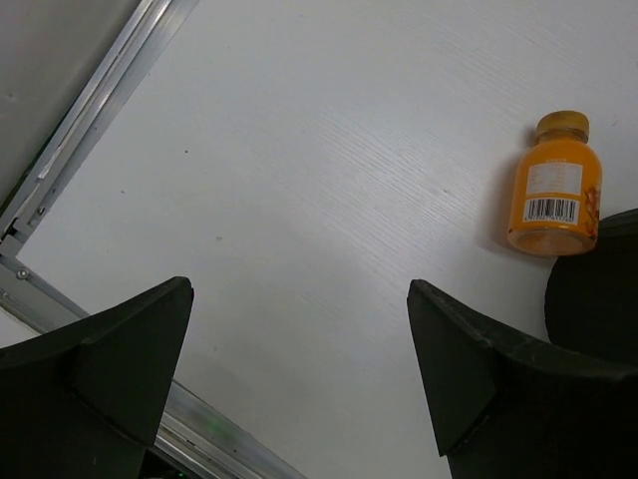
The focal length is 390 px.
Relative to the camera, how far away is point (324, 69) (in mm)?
371

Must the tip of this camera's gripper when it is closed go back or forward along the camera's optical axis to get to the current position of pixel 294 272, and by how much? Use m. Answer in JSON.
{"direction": "forward", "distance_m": 0.217}

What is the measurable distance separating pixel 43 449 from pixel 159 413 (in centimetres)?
5.3

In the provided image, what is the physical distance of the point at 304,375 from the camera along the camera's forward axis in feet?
1.192

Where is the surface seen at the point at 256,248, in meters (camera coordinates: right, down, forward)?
(-0.051, 0.005, 0.369)

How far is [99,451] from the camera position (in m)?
0.089

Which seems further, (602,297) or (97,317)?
(602,297)

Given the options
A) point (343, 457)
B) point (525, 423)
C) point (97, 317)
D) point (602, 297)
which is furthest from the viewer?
point (343, 457)

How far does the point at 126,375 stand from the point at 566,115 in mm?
372

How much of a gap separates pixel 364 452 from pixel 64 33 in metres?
0.498

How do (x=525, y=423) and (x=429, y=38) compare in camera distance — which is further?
(x=429, y=38)

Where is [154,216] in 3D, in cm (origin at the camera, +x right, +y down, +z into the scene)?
(-15.1, -2.6, 37.3)

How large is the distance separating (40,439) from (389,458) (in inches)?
13.81

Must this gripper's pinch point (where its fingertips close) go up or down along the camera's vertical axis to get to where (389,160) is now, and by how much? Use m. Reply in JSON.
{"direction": "up", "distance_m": 0.095}

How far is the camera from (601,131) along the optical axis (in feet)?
1.186

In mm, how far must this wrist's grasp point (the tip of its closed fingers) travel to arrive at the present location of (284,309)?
222

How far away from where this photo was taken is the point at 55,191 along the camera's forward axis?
39.2 cm

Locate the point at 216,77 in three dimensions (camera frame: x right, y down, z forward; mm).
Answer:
(-91, -160, 375)

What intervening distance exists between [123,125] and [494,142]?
355mm

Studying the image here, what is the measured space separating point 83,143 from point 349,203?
10.70 inches

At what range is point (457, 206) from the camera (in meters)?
0.363

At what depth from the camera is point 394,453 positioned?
357 mm

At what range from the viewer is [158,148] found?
14.76 inches

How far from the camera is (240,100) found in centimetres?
37.3

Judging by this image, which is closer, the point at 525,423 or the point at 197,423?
the point at 525,423

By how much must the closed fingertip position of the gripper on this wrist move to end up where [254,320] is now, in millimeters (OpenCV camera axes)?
(-48, 56, 217)

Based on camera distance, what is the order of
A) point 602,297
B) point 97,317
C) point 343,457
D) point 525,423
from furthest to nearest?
point 343,457 > point 602,297 > point 97,317 > point 525,423
